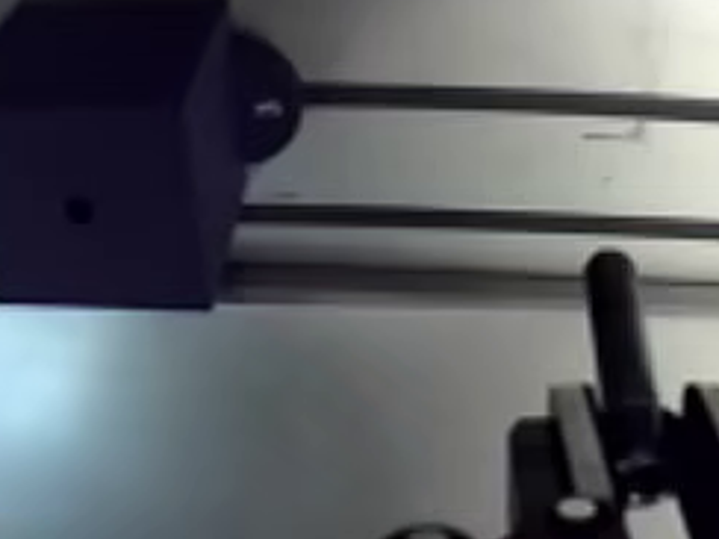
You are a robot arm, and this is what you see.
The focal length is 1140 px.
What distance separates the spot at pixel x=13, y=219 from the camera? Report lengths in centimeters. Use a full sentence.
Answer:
The camera sees the spot at pixel x=13, y=219 at a depth of 33.2 centimeters.
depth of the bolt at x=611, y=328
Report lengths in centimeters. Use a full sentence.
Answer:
Along the camera's viewing axis, the bolt at x=611, y=328 is 19.0 centimeters out.
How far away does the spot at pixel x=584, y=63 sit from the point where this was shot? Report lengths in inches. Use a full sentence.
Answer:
The z-distance from the camera to the spot at pixel x=584, y=63 is 14.1 inches.
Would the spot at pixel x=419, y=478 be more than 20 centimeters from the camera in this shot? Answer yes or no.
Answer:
Yes.
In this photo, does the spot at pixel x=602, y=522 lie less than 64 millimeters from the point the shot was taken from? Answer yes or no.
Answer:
No.
